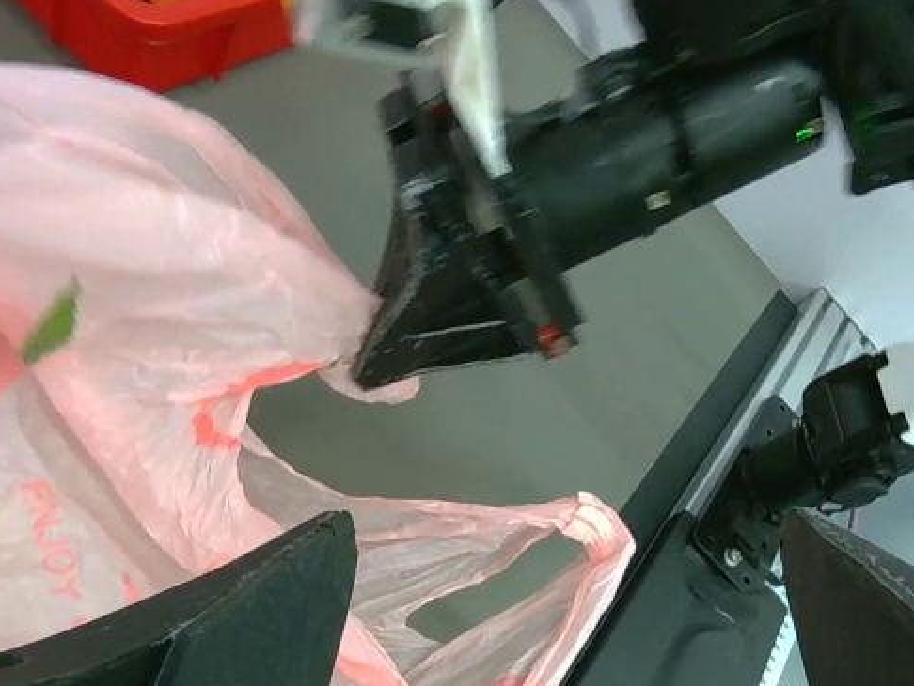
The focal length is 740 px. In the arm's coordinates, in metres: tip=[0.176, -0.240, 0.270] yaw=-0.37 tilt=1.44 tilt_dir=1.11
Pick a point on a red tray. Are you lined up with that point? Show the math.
Red tray: pixel (160, 46)
Going straight down, the gripper lands at: (359, 658)
Gap right in the picture ≈ -0.137 m
Gap up in the picture ≈ 0.314 m
Picture right, in the arm's axes = (cos(yaw), sin(yaw)) = (cos(-0.37), sin(-0.37)) = (0.932, -0.362)
Picture up, in the arm's axes = (-sin(yaw), cos(yaw)) = (0.362, 0.932)
Move = gap right × picture right + gap up × picture up = -0.137 × (0.932, -0.362) + 0.314 × (0.362, 0.932) = (-0.014, 0.342) m
New position = tip + move = (0.176, -0.240) + (-0.014, 0.342) = (0.162, 0.102) m
Distance to move = √((-0.014)² + 0.342²) = 0.342 m
Lined up (within 0.02 m)? 0.342 ≥ 0.02, so no
